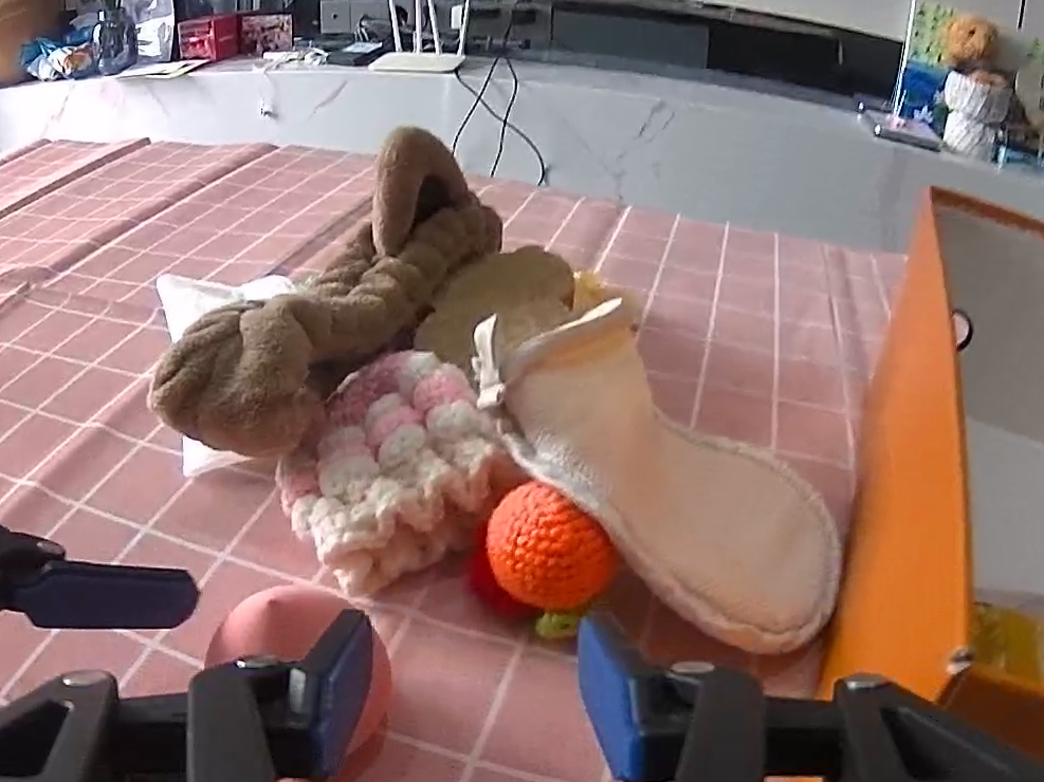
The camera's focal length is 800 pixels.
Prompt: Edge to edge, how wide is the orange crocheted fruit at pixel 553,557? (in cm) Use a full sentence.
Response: The width across the orange crocheted fruit at pixel 553,557 works out to 4.1cm.

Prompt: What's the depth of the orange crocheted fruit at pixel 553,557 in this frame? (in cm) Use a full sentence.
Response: From where the picture was taken, the orange crocheted fruit at pixel 553,557 is about 23.0cm away.

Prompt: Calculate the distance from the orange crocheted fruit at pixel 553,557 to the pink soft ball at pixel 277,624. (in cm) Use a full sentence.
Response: The orange crocheted fruit at pixel 553,557 and the pink soft ball at pixel 277,624 are 8.2cm apart.

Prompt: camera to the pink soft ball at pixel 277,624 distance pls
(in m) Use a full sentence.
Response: In camera coordinates, the pink soft ball at pixel 277,624 has a depth of 0.194m.

